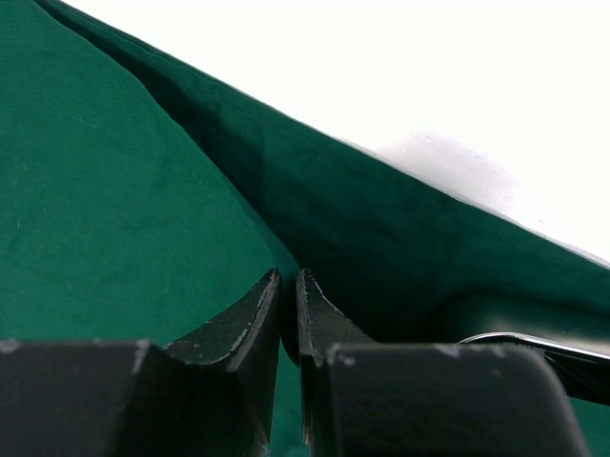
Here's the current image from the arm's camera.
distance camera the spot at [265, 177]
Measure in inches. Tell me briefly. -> The spot at [265, 177] sits about 7.5 inches away.
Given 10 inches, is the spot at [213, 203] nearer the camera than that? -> yes
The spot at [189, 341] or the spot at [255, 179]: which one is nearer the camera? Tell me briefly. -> It's the spot at [189, 341].
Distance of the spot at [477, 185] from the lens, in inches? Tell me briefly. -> It's about 6.9 inches away.
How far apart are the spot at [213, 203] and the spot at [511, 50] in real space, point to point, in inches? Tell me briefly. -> I get 6.1 inches.
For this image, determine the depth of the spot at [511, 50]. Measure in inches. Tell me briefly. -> I'd say 6.0 inches.
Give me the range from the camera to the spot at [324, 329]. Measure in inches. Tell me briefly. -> That's 3.4 inches.
